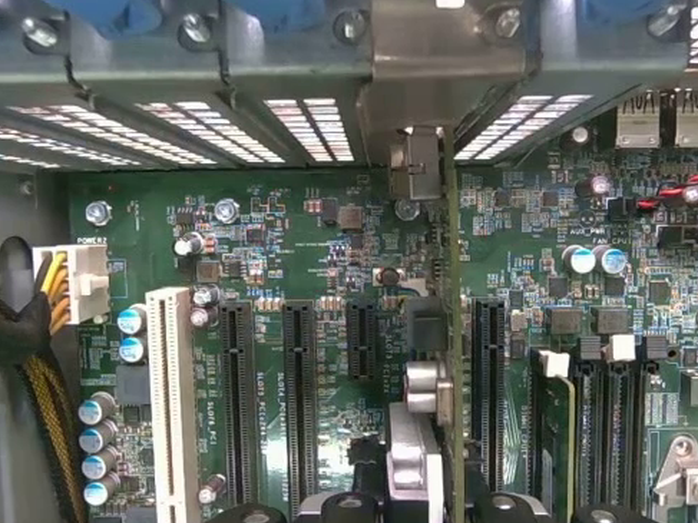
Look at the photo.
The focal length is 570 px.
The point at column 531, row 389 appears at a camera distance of 18.4 cm.
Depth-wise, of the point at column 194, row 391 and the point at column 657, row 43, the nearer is the point at column 657, row 43.
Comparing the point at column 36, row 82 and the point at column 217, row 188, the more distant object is the point at column 217, row 188.
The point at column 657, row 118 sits 16.2 cm from the camera.
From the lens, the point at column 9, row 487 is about 16.8 cm away.
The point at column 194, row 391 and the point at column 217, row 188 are 6.7 cm apart.
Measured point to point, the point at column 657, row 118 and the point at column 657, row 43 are 10.4 cm apart.
